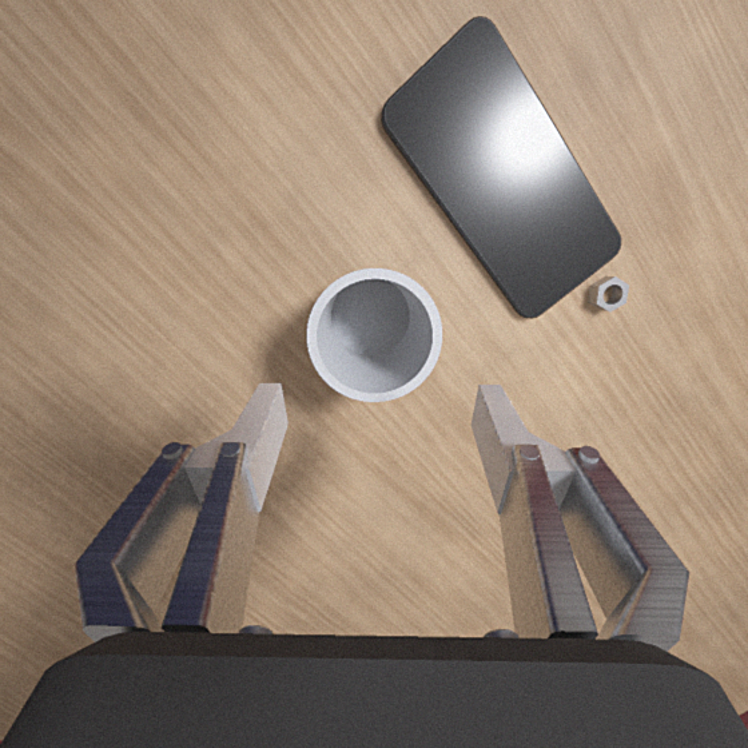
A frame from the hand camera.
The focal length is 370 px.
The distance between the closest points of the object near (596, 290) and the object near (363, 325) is 115 mm.
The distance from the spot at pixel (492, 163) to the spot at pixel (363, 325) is 120 mm.
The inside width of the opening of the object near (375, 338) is 54 mm.
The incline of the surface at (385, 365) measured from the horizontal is 89°.
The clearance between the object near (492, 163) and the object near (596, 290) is 7 mm.
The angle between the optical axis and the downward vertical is 17°.
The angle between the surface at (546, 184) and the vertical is 90°.
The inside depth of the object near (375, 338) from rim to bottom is 73 mm.
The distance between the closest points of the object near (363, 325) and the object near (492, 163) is 45 mm.
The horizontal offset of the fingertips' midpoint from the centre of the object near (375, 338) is 13 mm.
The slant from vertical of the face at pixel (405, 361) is 1°.
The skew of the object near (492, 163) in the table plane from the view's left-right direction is 50°.
